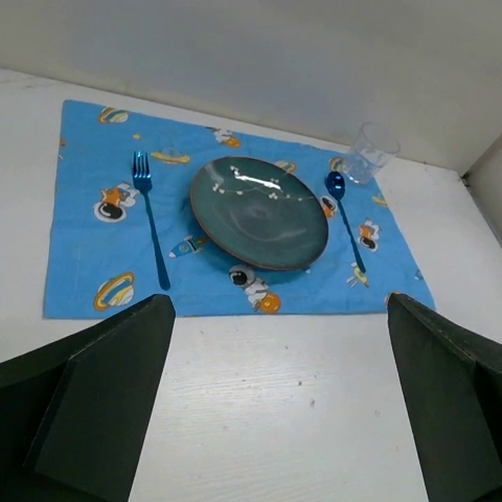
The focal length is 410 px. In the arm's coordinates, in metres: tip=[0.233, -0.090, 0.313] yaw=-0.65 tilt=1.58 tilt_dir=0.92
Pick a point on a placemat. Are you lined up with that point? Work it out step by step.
Placemat: pixel (100, 250)
Going straight down, the gripper lands at: (151, 473)
Gap right in the image ≈ -0.106 m
Gap up in the image ≈ 0.226 m
Image right, in the arm's axes = (cos(yaw), sin(yaw)) = (cos(-0.65), sin(-0.65)) = (0.796, -0.605)
Image up, in the arm's axes = (-sin(yaw), cos(yaw)) = (0.605, 0.796)
Move = gap right * image right + gap up * image up = -0.106 * (0.796, -0.605) + 0.226 * (0.605, 0.796) = (0.052, 0.244) m
New position = tip + move = (0.233, -0.090) + (0.052, 0.244) = (0.285, 0.154) m
Length of the move = sqrt(0.052^2 + 0.244^2) = 0.249 m
Lined up (within 0.02 m)? 0.249 >= 0.02, so no
